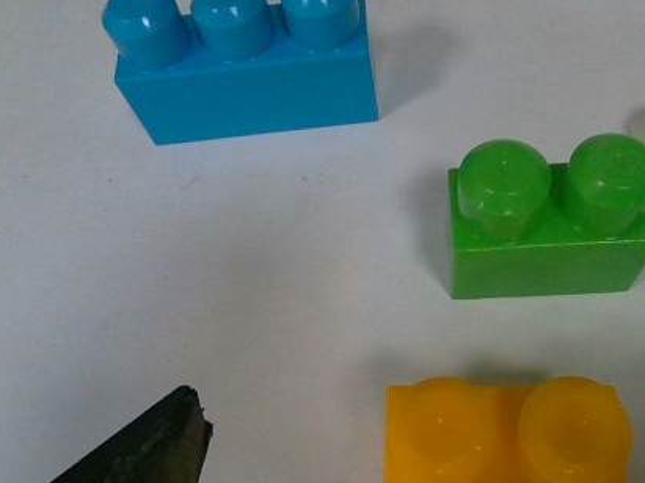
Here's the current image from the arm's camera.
Given the gripper's current pointing direction, how far ahead of the fingertips is the yellow block near x=509, y=444 in millimetres? A rough figure will do.
around 38 mm
In this wrist-cam shot, is the yellow block near x=509, y=444 right of the fingers? (yes/no)
yes
Given the wrist camera frame, should the end effector be moved up or down to point directly at the yellow block near x=509, y=444?
down
